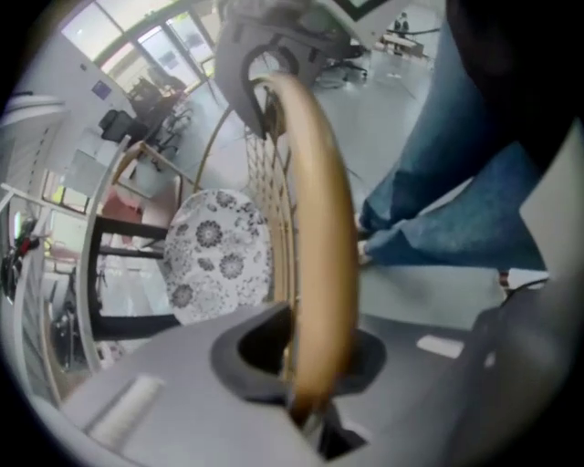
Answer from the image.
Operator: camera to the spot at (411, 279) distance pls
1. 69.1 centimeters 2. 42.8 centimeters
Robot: 1.
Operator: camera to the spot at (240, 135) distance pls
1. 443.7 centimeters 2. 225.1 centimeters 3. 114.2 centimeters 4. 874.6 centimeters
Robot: 3.
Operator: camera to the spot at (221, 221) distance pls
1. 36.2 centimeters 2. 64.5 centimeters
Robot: 1.
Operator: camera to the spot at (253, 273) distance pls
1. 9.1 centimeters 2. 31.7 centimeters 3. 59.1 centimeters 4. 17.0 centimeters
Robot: 2.
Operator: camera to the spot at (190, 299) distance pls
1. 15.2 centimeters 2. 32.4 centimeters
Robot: 2.
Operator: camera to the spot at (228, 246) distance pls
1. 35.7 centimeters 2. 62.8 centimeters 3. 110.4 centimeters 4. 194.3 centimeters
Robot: 1.
